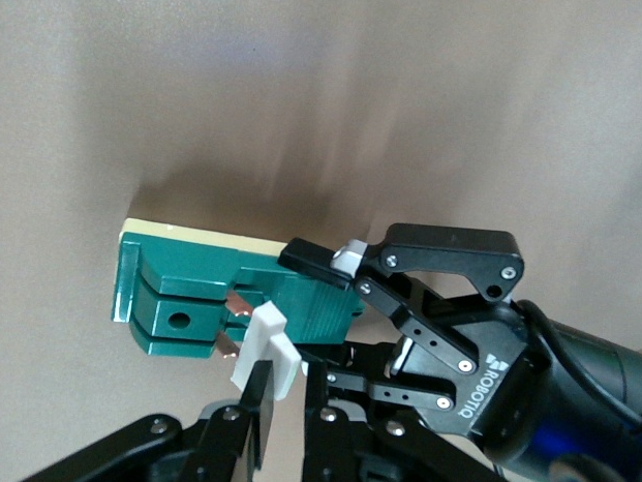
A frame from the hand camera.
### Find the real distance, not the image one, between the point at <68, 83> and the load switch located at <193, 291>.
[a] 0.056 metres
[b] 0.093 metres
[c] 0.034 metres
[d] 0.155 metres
b

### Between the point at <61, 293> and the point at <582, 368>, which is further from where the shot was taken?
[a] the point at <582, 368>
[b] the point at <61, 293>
b

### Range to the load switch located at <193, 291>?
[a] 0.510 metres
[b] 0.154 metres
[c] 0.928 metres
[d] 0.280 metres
b

